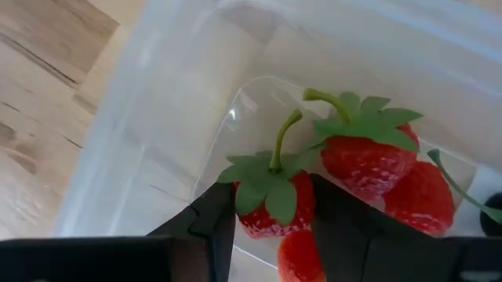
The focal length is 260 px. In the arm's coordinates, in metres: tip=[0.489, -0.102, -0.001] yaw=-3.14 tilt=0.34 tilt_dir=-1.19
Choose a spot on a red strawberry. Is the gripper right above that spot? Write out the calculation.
Red strawberry: pixel (274, 207)
Where the gripper would land: (276, 187)
Offset right in the picture ≈ 0.000 m
Offset up in the picture ≈ -0.002 m
Picture right, in the arm's axes = (cos(yaw), sin(yaw)) = (cos(-3.14), sin(-3.14)) = (-1.000, -0.002)
Picture up, in the arm's axes = (-sin(yaw), cos(yaw)) = (0.002, -1.000)
Move = offset right × picture right + offset up × picture up = 0.000 × (-1.000, -0.002) + (-0.002) × (0.002, -1.000) = (0.000, 0.002) m
Goal = tip + move = (0.489, -0.102) + (0.000, 0.002) = (0.489, -0.100) m
Length of the move = √(0.000² + 0.002²) = 0.002 m
Lined up (within 0.02 m)? 0.002 < 0.02, so yes
